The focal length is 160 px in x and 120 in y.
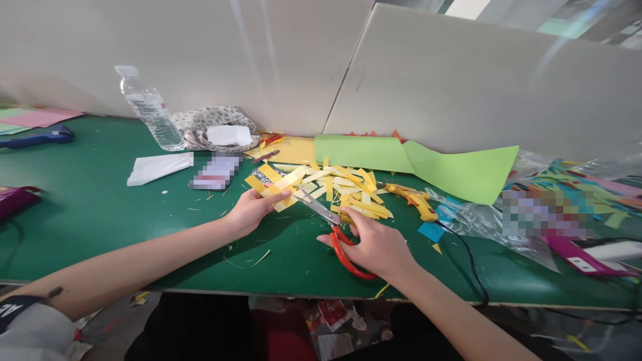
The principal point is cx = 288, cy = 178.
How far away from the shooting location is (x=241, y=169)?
42.9cm

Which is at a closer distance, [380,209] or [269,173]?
[269,173]

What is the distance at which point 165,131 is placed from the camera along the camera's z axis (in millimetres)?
396

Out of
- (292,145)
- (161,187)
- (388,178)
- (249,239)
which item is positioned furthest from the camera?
(292,145)

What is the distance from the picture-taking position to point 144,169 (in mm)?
371

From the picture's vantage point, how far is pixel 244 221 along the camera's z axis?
23.3 cm

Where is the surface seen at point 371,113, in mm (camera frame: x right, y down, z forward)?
(272, -286, 517)

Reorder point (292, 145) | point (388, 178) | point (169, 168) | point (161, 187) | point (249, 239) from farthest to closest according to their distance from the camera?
point (292, 145) → point (388, 178) → point (169, 168) → point (161, 187) → point (249, 239)

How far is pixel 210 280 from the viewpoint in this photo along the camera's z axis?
0.701ft

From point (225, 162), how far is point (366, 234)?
38.7 cm

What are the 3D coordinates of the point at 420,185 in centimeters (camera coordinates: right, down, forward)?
(37.2, 2.3, 44.4)

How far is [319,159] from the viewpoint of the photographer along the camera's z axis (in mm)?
472

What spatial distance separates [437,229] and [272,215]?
0.35 metres

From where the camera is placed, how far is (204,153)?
1.399 ft

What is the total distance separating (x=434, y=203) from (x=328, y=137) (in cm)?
39.9

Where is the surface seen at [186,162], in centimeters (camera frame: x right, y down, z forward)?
(-27.2, -5.9, 41.7)

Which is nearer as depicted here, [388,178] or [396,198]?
[396,198]

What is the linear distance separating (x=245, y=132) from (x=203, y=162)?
7.06 inches

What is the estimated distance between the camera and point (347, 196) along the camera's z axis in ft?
1.20

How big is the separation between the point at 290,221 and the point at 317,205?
0.09 meters

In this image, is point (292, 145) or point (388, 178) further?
point (292, 145)

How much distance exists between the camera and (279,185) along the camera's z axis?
28.1cm

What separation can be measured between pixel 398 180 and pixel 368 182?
4.76 inches
